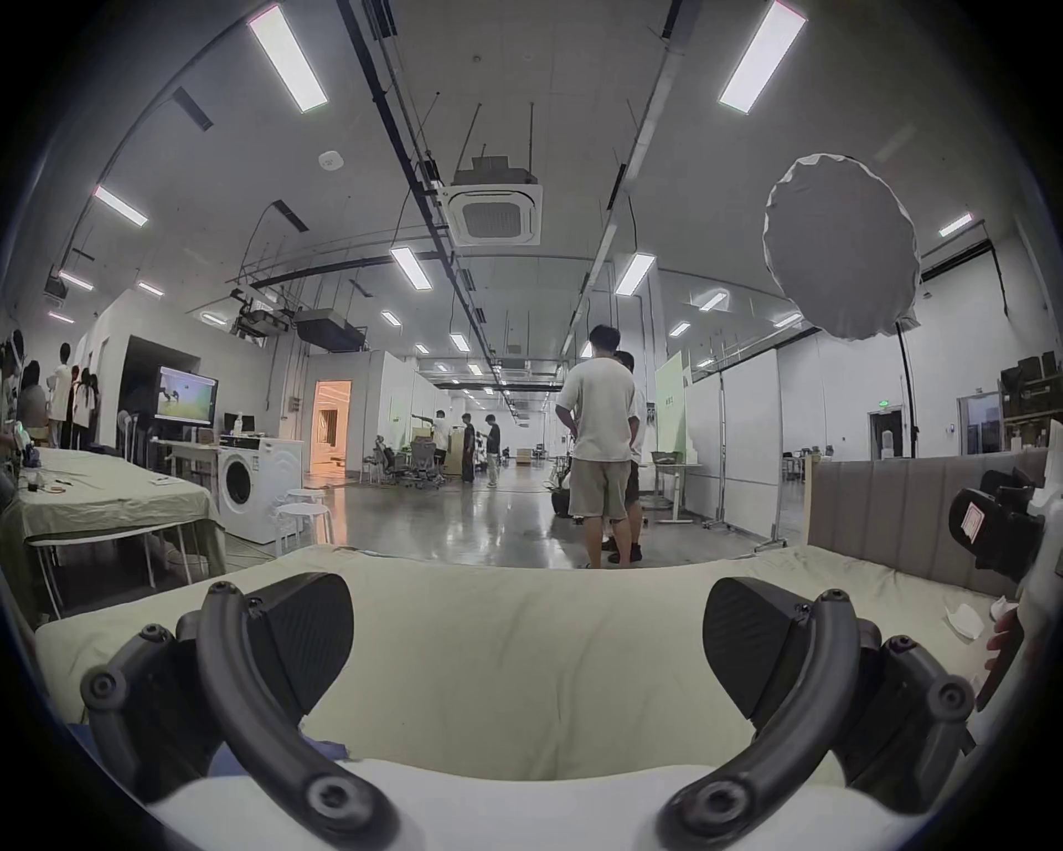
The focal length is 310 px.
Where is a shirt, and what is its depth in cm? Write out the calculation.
Position in the image: (599, 388)
Edge pixels: (597, 357), (597, 461)
Size in pixels = 461 - 357 = 104 px
Actual size ≈ 69.4 cm
Depth = focal length · actual size / size in pixels = 310 · 69.4 / 104 = 206.9 cm
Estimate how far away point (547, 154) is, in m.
3.458
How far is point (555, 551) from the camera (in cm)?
255.8
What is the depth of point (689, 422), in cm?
401.0
